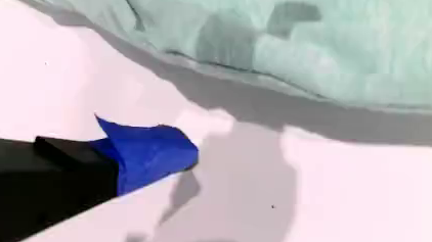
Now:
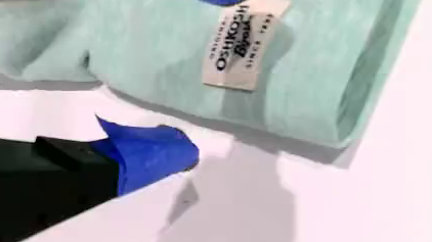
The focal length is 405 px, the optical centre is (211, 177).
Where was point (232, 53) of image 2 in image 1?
moved
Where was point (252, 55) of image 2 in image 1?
moved
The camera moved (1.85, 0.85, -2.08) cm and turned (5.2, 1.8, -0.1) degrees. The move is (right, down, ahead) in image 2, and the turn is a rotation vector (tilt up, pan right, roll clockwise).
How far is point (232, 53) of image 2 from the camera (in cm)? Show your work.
Match in image 1: it moved, so can't triangulate
Depth ~ 10.0 cm
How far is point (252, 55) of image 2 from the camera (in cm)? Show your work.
Match in image 1: it moved, so can't triangulate
Depth ~ 9.7 cm
